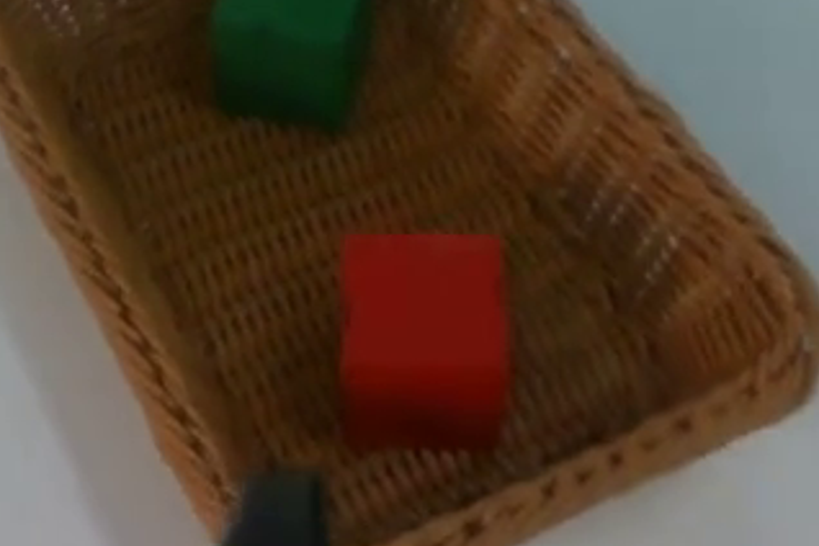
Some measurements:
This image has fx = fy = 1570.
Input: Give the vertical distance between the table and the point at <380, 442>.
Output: ~1.9 cm.
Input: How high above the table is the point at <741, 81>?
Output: ~0.0 cm.
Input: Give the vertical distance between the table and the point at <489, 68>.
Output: ~3.0 cm.
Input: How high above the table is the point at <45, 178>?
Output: ~6.2 cm.
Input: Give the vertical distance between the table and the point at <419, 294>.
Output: ~6.4 cm.
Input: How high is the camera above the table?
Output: ~46.5 cm.
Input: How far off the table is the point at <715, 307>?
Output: ~4.4 cm.
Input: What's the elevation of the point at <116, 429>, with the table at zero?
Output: ~0.0 cm.
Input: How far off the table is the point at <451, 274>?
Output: ~6.4 cm.
